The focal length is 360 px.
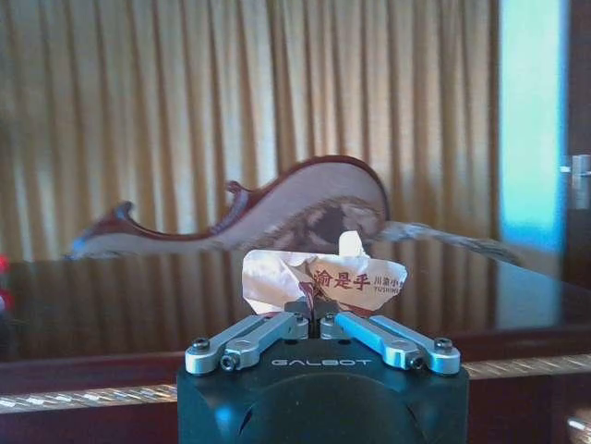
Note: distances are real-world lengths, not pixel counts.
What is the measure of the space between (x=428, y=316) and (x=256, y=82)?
88.94 inches

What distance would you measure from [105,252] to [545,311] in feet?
5.714

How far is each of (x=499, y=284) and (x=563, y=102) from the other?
162.1cm

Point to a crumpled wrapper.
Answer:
[323,281]

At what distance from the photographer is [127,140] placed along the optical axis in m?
2.326

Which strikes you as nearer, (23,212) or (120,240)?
(120,240)

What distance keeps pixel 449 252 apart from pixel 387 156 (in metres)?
1.966

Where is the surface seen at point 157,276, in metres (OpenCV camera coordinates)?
(-0.198, 0.077, 0.532)

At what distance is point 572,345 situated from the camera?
29.6cm

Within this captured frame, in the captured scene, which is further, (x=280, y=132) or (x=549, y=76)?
(x=280, y=132)

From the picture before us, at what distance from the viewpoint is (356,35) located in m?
2.385

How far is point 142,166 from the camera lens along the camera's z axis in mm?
2347

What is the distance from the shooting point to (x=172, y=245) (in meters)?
1.817

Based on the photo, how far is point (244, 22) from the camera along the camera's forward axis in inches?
90.67

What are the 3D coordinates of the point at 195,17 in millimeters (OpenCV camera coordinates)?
(-613, -1317, 2284)

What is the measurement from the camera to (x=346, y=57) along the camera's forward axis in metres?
2.396

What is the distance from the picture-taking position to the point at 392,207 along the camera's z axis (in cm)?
248.3

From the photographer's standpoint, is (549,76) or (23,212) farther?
(23,212)
